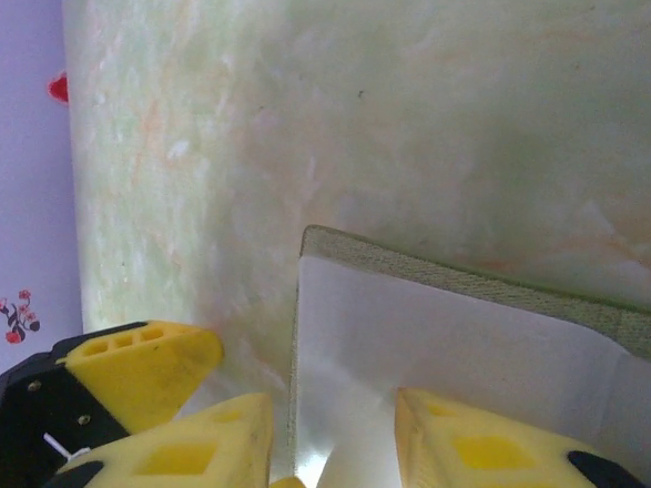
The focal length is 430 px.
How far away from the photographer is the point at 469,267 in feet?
0.312

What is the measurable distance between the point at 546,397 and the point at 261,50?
0.136 meters

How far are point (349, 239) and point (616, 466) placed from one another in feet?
0.254

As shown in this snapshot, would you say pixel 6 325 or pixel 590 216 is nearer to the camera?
pixel 590 216

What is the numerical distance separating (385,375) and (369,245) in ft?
0.109

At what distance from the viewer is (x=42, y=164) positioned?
0.504 metres

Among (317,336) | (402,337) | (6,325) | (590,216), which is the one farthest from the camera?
(6,325)

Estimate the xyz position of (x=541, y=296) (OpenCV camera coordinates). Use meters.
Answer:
(0.041, 0.010, 0.081)

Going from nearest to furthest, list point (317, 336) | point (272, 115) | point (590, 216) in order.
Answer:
point (590, 216), point (317, 336), point (272, 115)

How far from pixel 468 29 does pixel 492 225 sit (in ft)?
0.136

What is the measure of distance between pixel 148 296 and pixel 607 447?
26.8 centimetres

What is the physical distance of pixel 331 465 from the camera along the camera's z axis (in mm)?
124

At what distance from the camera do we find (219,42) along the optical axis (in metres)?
0.175

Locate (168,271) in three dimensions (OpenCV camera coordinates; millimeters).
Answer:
(-91, 16, 248)

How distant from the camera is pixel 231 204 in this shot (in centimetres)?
18.0

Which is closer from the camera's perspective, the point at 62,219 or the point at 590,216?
the point at 590,216

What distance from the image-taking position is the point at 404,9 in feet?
0.334

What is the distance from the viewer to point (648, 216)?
0.226 feet

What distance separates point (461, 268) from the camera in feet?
0.315

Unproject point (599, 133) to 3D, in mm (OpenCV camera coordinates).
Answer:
(47, -19, 73)

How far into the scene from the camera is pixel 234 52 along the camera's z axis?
0.545 ft

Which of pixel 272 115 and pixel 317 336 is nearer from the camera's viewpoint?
pixel 317 336

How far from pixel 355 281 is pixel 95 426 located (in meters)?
0.146
